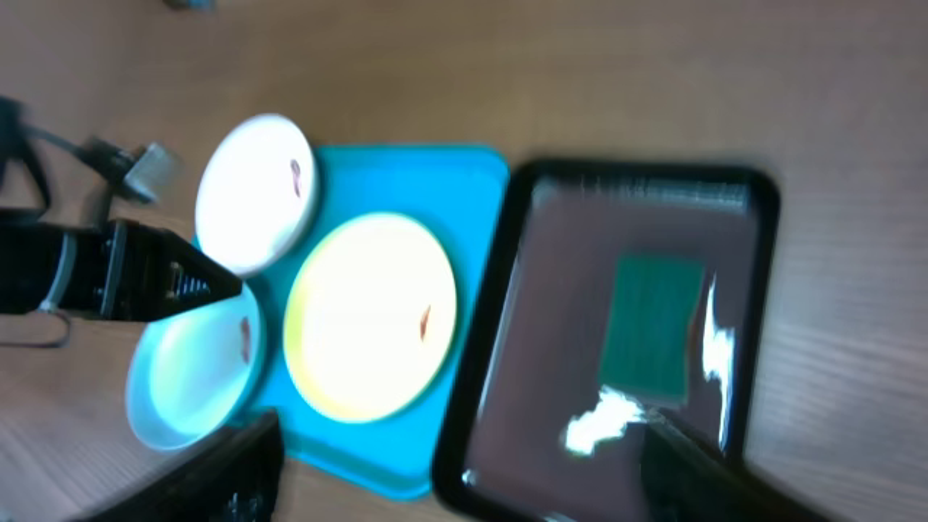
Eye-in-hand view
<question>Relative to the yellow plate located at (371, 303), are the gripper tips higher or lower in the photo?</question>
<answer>Lower</answer>
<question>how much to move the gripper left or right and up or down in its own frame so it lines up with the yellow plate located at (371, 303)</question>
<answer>Left: 8.4 centimetres, then down: 15.0 centimetres</answer>
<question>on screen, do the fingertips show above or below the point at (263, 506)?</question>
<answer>Above</answer>
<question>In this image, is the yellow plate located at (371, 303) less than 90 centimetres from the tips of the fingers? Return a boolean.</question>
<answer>True</answer>
